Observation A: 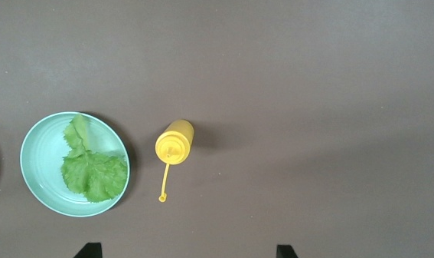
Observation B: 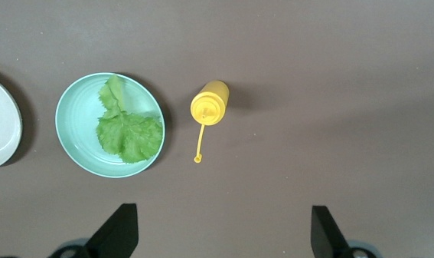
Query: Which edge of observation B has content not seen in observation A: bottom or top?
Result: bottom
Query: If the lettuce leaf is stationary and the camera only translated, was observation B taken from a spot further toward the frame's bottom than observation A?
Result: yes
